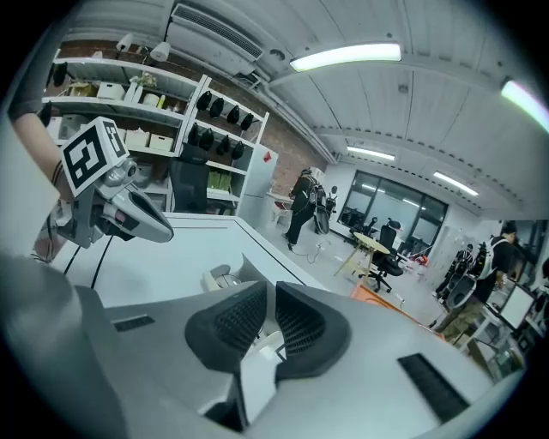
[request] Range to the spot at <190, 177> in m?
[reply] 1.09 metres
[request] does the spot at <336, 259> sit further than 4 metres away from the lens
Write 1 for yes and 0 for no.
[reply] 0
[request] what depth is the spot at <281, 218> at
Answer in m.
[reply] 3.32 metres
